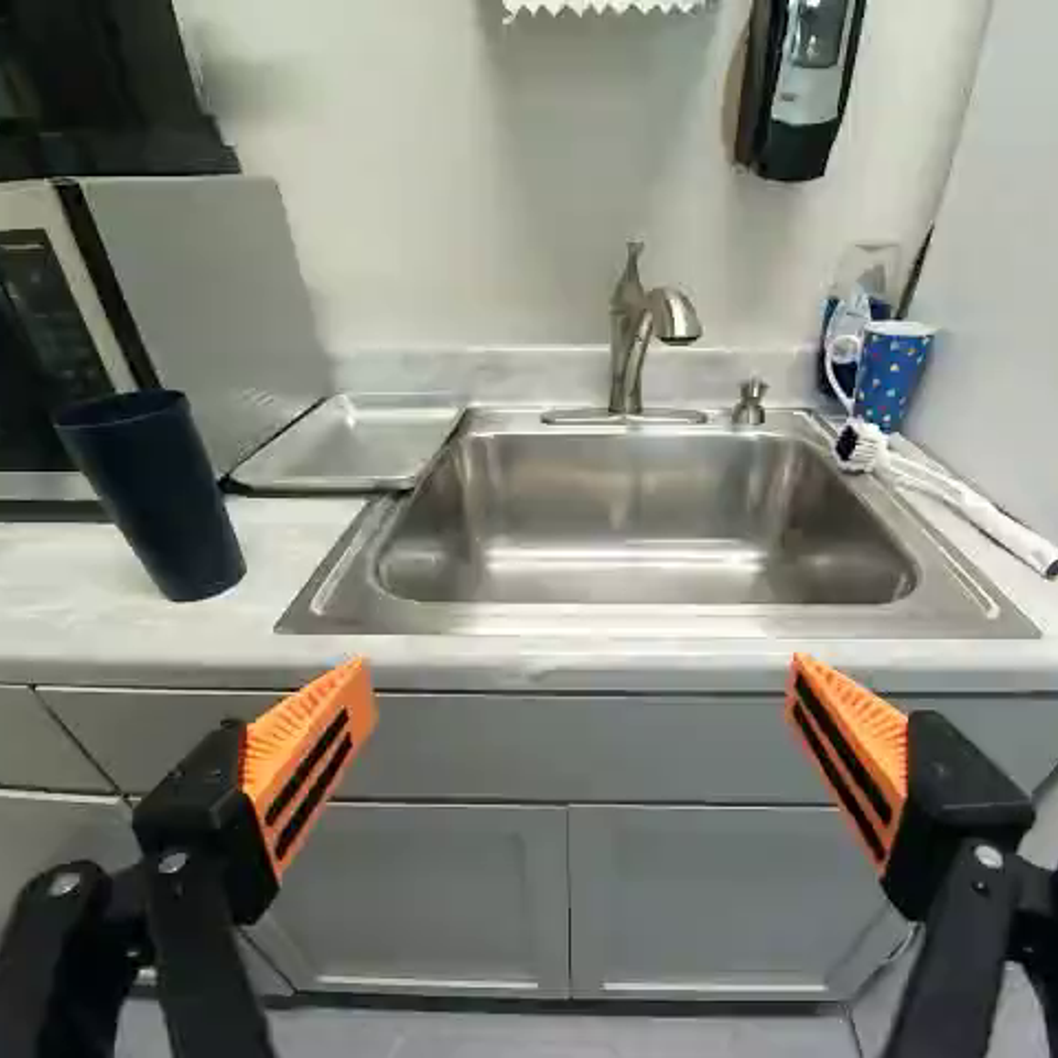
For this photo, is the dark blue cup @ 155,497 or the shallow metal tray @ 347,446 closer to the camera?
That would be the dark blue cup.

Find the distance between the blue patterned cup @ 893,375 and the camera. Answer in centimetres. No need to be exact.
71 cm or so.

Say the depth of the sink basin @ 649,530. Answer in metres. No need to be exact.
It's roughly 0.86 m from the lens.

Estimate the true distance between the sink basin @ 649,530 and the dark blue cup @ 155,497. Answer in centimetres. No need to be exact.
roughly 63 cm

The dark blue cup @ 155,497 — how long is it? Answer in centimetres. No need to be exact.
Somewhere around 18 cm.

